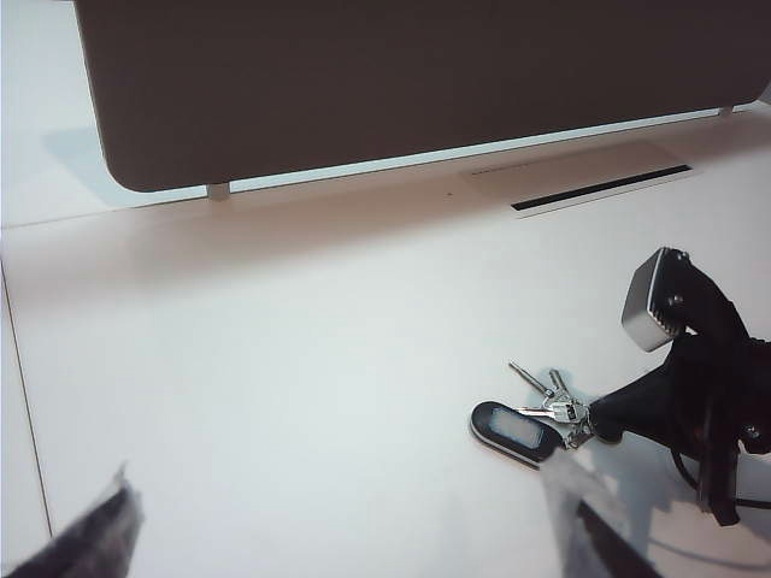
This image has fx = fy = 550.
fingertips to the fob (mm) ... 318
